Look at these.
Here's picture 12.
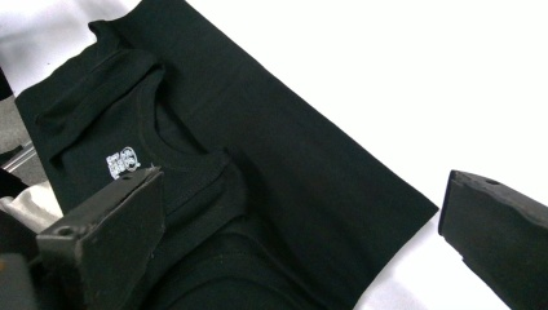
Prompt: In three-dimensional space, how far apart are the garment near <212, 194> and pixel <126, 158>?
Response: They're about 90 mm apart.

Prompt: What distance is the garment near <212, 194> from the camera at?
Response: Somewhere near 187 mm.

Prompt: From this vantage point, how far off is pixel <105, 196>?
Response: 69 mm, roughly.

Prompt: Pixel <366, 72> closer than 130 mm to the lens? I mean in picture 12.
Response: no

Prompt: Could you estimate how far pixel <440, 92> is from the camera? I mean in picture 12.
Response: Somewhere near 213 mm.

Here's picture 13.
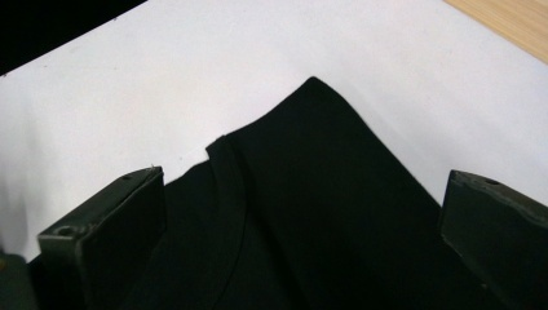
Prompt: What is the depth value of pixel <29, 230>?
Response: I'd estimate 210 mm.

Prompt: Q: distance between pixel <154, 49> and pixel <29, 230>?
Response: Roughly 185 mm.

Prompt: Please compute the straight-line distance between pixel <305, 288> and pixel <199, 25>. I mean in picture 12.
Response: About 267 mm.

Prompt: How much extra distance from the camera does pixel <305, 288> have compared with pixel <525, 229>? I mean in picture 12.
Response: It's 104 mm farther away.

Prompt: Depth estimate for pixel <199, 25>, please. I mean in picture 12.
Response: It's 292 mm away.

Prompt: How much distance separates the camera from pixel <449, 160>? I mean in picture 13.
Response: I'd estimate 176 mm.

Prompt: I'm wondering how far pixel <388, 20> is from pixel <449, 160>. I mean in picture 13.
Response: Approximately 133 mm.

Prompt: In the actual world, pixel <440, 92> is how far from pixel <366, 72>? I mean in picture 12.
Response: The distance is about 57 mm.

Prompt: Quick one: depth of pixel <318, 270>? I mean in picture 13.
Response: Close to 159 mm.

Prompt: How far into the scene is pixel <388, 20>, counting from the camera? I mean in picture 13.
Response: Its depth is about 236 mm.

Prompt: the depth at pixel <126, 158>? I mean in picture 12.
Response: Roughly 225 mm from the viewpoint.

